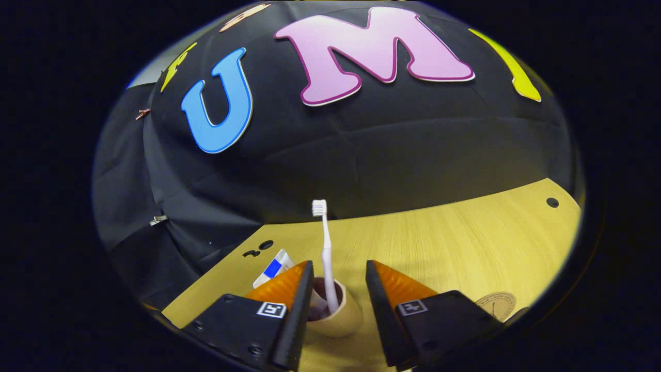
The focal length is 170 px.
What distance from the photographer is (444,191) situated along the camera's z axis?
1.096ft

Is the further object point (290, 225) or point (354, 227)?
point (290, 225)

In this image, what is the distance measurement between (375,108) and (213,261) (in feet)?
2.758

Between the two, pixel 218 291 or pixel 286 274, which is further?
pixel 218 291

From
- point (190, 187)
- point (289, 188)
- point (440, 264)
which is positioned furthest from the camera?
point (190, 187)

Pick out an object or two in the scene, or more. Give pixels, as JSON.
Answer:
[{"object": "toothbrush", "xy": [325, 248]}]

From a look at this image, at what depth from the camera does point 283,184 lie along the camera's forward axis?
418mm

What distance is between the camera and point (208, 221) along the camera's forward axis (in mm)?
533

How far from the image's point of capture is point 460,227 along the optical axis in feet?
0.843

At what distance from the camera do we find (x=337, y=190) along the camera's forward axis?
402 mm

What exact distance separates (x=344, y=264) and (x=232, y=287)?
26.7 centimetres

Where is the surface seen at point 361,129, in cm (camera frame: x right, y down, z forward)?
(5.8, -13.3, 29.4)

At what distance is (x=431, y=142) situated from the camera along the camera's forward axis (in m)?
0.277

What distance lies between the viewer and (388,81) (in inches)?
8.79

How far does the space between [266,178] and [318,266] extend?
278 mm

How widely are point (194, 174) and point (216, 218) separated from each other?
0.702 ft

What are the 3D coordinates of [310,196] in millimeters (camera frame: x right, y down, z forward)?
(-56, 17, 433)

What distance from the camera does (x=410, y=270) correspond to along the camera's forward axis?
0.717 feet
